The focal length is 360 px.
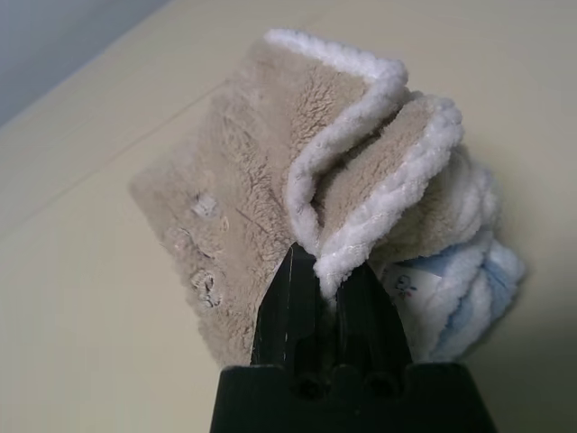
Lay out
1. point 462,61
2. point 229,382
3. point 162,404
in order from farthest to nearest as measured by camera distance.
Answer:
point 462,61
point 162,404
point 229,382

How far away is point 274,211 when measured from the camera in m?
0.139

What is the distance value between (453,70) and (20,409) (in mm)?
390

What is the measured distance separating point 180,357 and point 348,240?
0.162 metres

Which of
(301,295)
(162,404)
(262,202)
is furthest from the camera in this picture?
(162,404)

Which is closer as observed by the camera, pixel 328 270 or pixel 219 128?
pixel 328 270

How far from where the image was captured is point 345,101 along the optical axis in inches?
4.76

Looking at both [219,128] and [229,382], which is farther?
[219,128]

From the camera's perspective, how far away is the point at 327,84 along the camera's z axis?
12.7 cm

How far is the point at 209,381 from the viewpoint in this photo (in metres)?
0.196

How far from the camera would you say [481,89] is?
0.228 metres

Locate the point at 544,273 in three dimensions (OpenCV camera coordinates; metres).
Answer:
(0.111, 0.025, 0.151)

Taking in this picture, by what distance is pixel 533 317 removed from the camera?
14.3 centimetres

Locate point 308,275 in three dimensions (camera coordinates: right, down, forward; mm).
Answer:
(7, 16, 99)

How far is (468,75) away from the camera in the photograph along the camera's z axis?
0.242 metres

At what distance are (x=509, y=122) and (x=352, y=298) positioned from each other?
0.177m

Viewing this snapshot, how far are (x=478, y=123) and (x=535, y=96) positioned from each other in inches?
1.35

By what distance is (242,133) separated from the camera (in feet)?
0.516

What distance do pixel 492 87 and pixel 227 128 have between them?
177 mm

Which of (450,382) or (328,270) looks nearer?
(450,382)

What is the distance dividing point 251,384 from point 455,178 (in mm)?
94

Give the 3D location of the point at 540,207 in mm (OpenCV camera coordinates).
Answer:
(122, -4, 167)

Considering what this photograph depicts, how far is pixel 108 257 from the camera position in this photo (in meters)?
0.327
